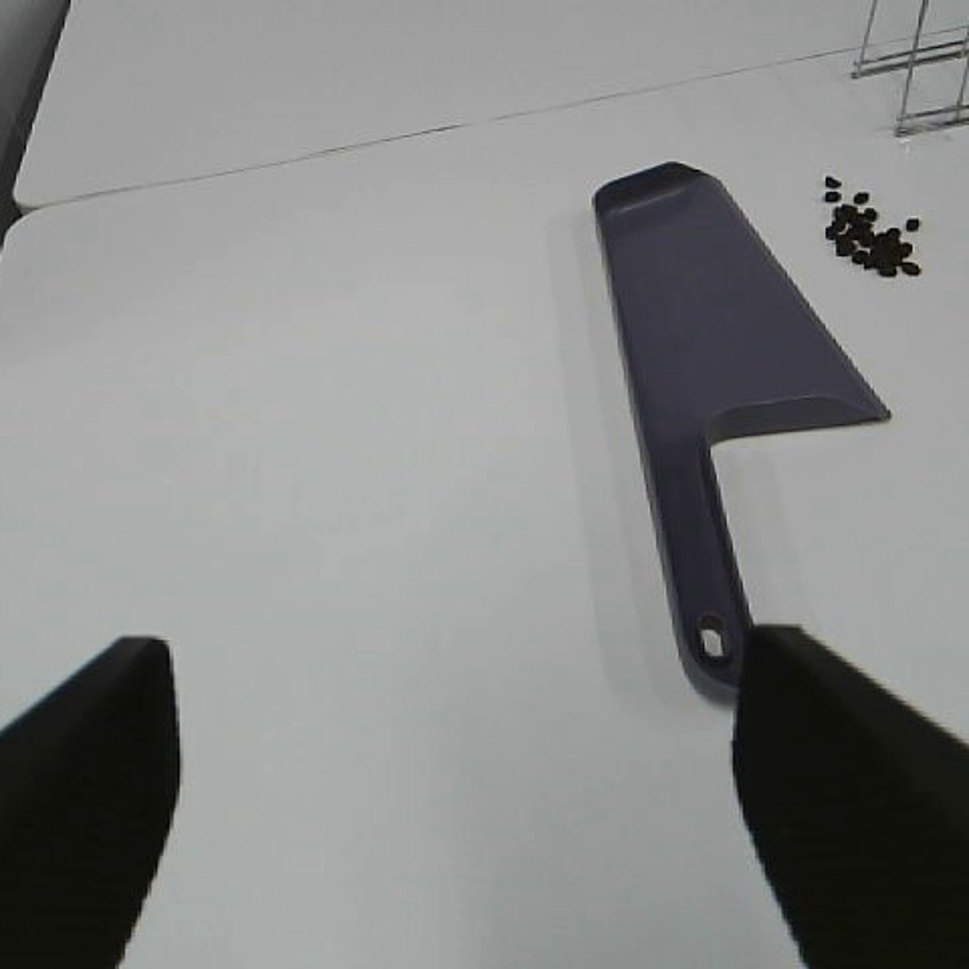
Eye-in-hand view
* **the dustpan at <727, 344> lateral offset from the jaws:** 14.4 cm to the right.
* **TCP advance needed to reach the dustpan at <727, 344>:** 38.1 cm.
